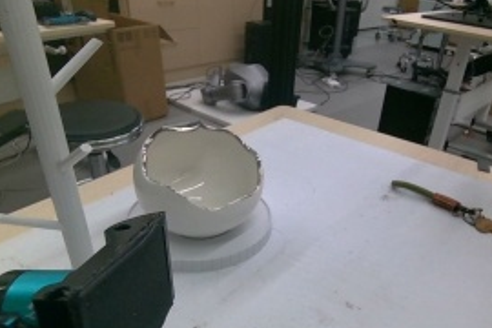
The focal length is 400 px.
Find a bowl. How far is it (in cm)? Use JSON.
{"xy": [197, 181], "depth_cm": 46.6}
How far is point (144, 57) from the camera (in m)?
2.258
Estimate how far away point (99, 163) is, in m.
1.301
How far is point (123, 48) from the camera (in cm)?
212.5
